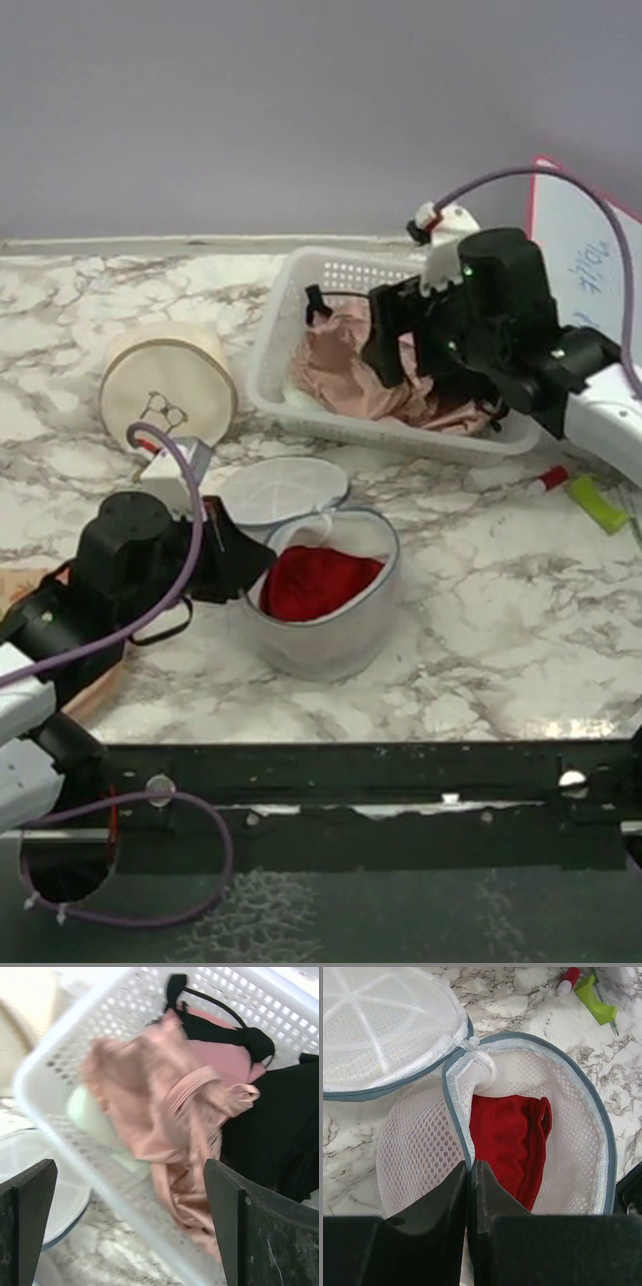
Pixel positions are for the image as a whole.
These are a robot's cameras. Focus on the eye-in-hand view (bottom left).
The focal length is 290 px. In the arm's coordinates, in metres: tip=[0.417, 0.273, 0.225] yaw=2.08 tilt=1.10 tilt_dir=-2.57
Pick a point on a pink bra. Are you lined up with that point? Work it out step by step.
Pink bra: at (170, 1100)
Spot straight below the gripper: (151, 1178)
Gap right in the image ~ 0.023 m
Gap up in the image ~ 0.059 m
Image right, in the arm's axes = (cos(yaw), sin(yaw)) = (cos(2.08), sin(2.08)) = (-0.487, 0.873)
Image up, in the arm's axes = (-sin(yaw), cos(yaw)) = (-0.873, -0.487)
Move = gap right * image right + gap up * image up = 0.023 * (-0.487, 0.873) + 0.059 * (-0.873, -0.487) = (-0.063, -0.009) m
New position = tip + move = (0.417, 0.273) + (-0.063, -0.009) = (0.354, 0.264) m
Length of the move = sqrt((-0.063)**2 + (-0.009)**2) = 0.064 m
Lined up (within 0.02 m)? 0.064 >= 0.02, so no
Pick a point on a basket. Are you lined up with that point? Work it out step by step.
Basket: at (64, 1022)
Spot straight below the gripper: (151, 1178)
Gap right in the image ~ -0.083 m
Gap up in the image ~ 0.154 m
Image right, in the arm's axes = (cos(yaw), sin(yaw)) = (cos(2.08), sin(2.08)) = (-0.487, 0.873)
Image up, in the arm's axes = (-sin(yaw), cos(yaw)) = (-0.873, -0.487)
Move = gap right * image right + gap up * image up = -0.083 * (-0.487, 0.873) + 0.154 * (-0.873, -0.487) = (-0.094, -0.147) m
New position = tip + move = (0.417, 0.273) + (-0.094, -0.147) = (0.323, 0.126) m
Length of the move = sqrt((-0.094)**2 + (-0.147)**2) = 0.174 m
Lined up (within 0.02 m)? 0.174 >= 0.02, so no
